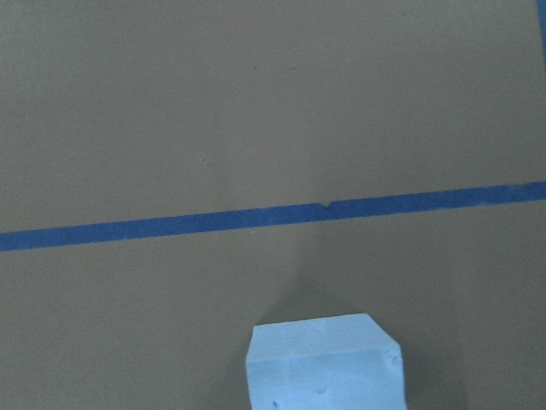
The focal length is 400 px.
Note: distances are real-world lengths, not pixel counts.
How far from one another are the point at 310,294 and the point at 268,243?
0.04 m

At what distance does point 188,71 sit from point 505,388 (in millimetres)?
243

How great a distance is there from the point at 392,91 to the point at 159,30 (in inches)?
5.23

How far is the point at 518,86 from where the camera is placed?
8.55 inches

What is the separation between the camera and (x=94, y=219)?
0.22m

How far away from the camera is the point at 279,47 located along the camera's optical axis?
0.22m

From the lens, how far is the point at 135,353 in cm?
21.3

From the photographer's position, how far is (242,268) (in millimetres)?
214

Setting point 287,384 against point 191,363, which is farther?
point 191,363

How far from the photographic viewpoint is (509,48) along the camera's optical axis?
21.8cm

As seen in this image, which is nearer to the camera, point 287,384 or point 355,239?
point 287,384

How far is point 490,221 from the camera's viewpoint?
215 mm

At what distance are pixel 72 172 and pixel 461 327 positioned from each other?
0.745 feet

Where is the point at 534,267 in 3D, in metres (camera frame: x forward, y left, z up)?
(0.214, -0.142, -0.033)

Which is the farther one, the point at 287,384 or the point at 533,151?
the point at 533,151

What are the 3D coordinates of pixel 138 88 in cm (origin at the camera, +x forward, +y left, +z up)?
(21.8, 7.4, 6.5)

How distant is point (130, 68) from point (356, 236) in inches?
6.06

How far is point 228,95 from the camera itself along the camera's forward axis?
0.714 feet

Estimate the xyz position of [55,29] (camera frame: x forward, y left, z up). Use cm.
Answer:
(21.9, 12.1, 9.9)

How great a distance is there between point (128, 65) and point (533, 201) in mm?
234

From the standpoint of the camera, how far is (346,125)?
21.7 cm
